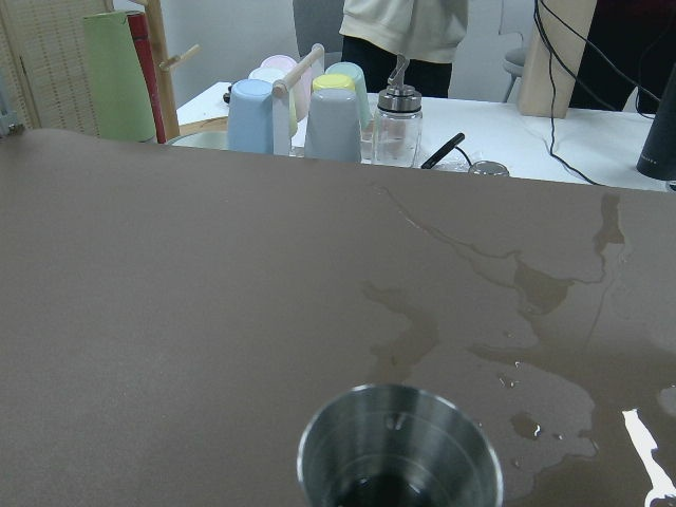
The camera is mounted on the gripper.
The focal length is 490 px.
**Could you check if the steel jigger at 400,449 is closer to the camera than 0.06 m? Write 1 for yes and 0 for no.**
0

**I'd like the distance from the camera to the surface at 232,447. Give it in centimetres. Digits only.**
24.6

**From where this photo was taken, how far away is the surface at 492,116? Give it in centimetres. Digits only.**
105.5

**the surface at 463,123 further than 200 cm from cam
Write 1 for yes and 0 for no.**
0

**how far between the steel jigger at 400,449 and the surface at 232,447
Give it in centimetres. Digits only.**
13.6

